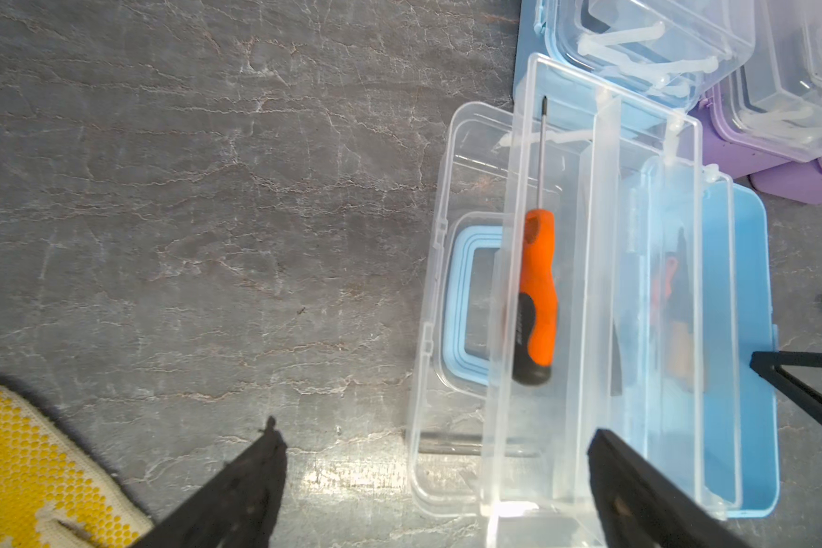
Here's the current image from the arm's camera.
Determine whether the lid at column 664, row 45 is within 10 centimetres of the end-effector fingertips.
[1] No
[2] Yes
1
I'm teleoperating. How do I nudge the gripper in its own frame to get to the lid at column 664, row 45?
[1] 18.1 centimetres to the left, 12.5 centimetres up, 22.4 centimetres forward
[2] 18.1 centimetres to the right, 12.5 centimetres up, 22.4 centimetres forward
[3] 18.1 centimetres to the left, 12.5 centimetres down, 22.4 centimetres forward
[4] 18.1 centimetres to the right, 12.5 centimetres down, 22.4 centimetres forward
2
